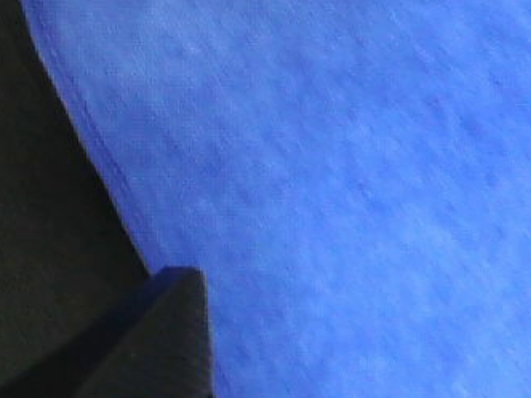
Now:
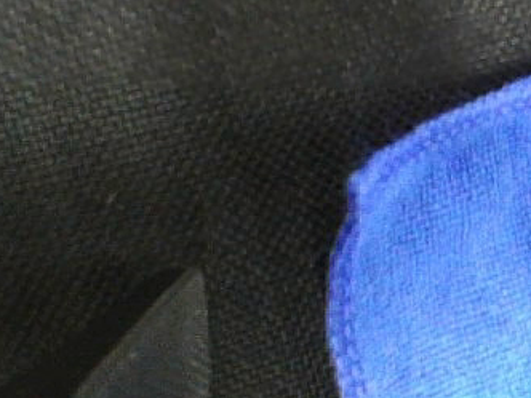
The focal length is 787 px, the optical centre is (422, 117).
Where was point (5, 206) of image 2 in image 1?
out of view
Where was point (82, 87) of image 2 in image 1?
out of view
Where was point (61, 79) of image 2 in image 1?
out of view
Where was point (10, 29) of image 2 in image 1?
out of view
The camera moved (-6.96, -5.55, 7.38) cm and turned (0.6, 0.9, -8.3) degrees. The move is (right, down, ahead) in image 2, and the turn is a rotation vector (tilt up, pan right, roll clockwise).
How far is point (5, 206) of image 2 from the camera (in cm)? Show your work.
Match in image 1: out of view, so can't triangulate
Depth ≈ 11.4 cm
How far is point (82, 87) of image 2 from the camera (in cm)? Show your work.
Match in image 1: out of view, so can't triangulate
Depth ≈ 11.5 cm
